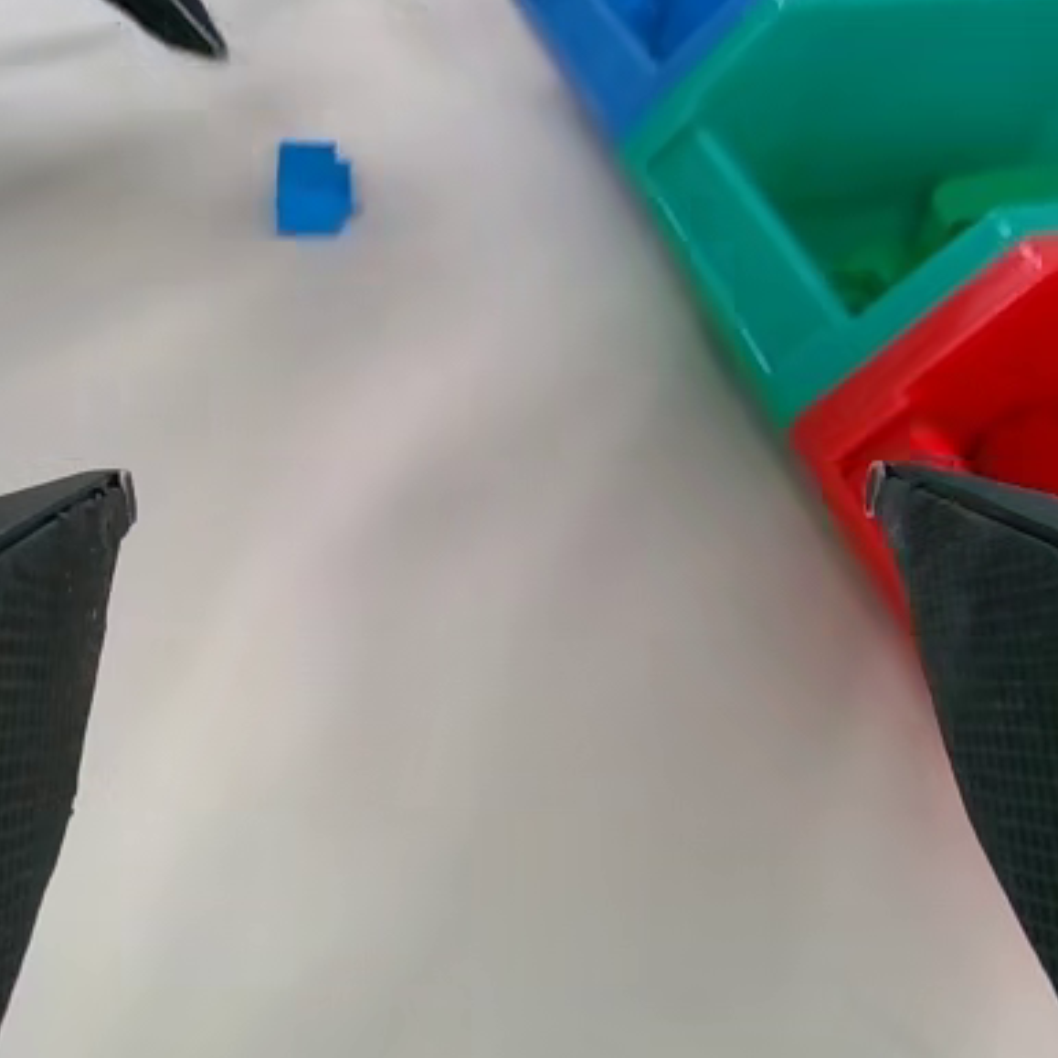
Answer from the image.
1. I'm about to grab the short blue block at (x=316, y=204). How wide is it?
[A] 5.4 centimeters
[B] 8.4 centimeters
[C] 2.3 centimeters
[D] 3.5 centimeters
C
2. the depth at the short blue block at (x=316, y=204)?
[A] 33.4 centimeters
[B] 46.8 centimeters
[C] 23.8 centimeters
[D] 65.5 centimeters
A
